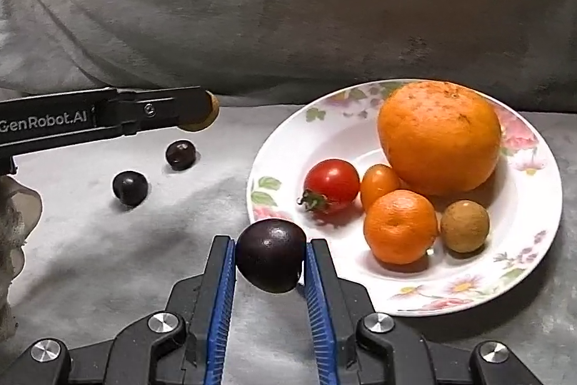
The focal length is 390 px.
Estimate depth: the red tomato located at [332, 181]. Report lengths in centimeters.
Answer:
About 21.2 cm.
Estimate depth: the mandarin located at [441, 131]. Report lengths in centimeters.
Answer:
About 18.1 cm.
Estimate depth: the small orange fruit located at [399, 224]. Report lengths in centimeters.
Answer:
About 17.2 cm.
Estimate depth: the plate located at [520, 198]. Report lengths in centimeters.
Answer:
About 17.8 cm.
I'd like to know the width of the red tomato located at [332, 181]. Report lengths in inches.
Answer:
Roughly 1.2 in.
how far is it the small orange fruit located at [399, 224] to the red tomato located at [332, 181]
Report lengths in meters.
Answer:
I get 0.050 m.
